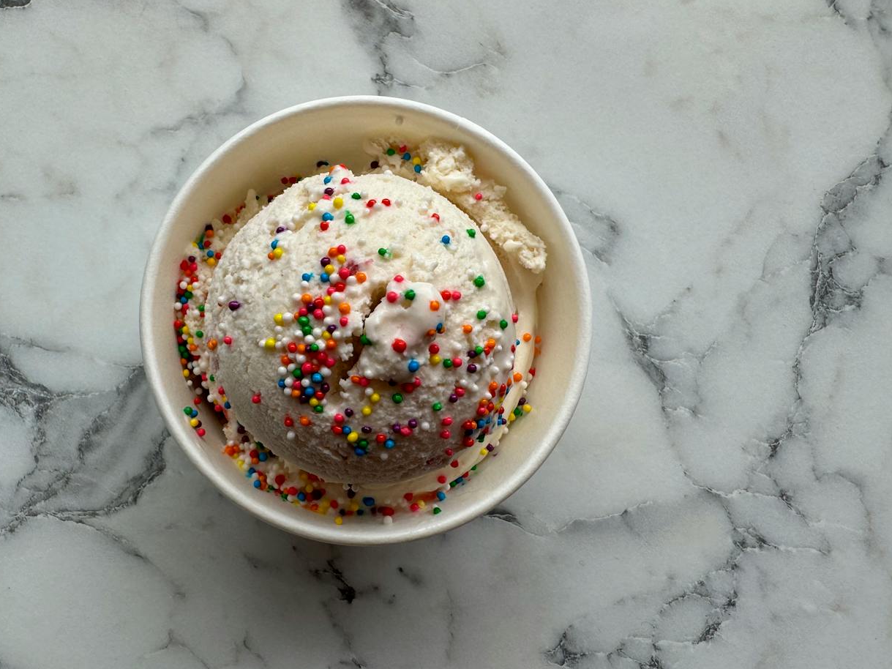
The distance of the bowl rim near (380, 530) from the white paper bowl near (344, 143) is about 8.7 cm.
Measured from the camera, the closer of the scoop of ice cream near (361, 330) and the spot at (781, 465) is the scoop of ice cream near (361, 330).
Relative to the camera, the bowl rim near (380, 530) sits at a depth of 30.4 cm.
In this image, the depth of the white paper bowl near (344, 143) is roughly 31.9 cm.
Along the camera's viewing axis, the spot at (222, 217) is 32.2 cm out.
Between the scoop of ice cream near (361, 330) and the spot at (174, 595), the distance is 9.9 cm.
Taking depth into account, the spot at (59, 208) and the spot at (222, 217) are 4.7 cm apart.
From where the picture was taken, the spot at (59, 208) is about 34.2 cm away.
